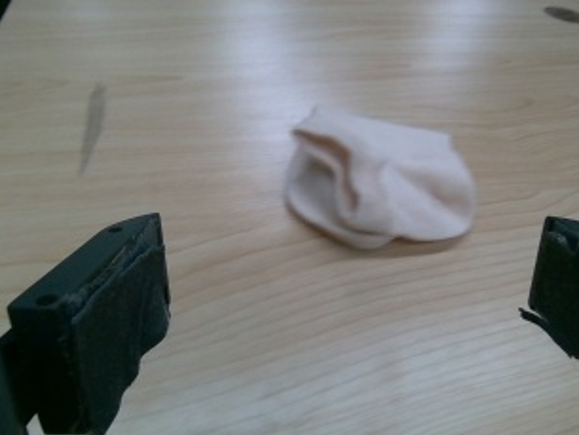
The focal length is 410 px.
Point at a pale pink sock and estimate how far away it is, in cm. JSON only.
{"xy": [378, 185], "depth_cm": 18.8}
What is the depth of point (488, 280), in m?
0.185
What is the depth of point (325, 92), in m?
0.284
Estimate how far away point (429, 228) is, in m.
0.190
